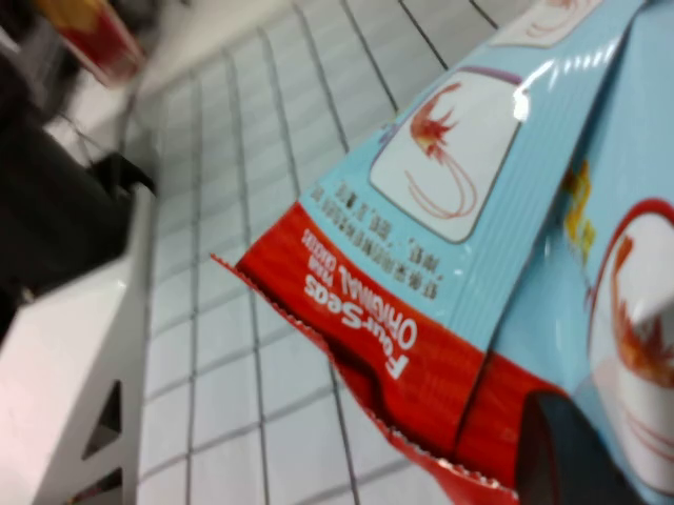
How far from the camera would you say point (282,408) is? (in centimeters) I'd estimate 29.2 centimeters.
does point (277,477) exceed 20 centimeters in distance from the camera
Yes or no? Yes.
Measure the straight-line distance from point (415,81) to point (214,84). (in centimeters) Best guess: 22.7 centimeters.
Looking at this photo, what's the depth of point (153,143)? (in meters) Around 0.549 meters.
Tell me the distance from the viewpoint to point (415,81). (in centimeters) 40.6 centimeters from the camera.
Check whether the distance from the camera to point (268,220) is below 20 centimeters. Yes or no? No.
